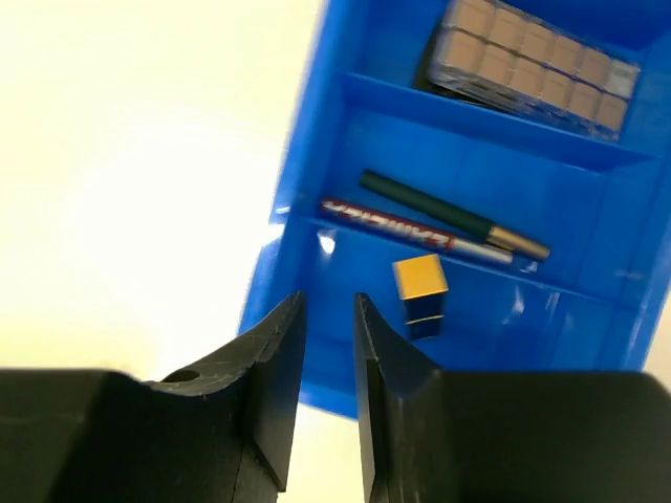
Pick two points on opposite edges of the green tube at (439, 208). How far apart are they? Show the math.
Actual size ≈ 9.2 cm
Edges: (362, 175), (489, 231)
Size in the image = √((489 - 362)² + (231 - 175)²) = 139 px
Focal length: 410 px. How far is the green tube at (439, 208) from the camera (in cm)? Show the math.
Depth = focal length · actual size / size in the image = 410 · 9.2 / 139 = 27.1 cm
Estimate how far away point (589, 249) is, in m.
0.260
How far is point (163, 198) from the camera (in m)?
0.294
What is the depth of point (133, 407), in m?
0.036
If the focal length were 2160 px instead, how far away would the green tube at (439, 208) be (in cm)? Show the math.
Depth = focal length · actual size / size in the image = 2160 · 9.2 / 139 = 143.0 cm
